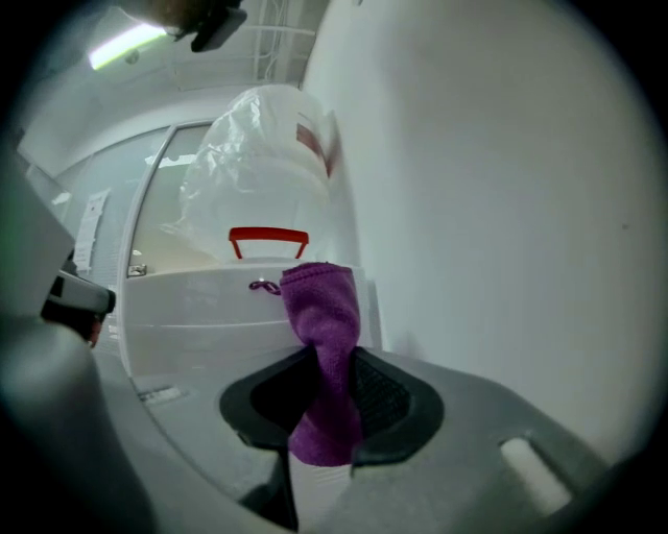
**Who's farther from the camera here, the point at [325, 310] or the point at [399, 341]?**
the point at [399, 341]

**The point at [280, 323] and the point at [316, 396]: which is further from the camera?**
the point at [280, 323]

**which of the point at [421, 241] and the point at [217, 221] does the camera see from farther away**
the point at [217, 221]

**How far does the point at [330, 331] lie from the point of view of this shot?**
98 mm

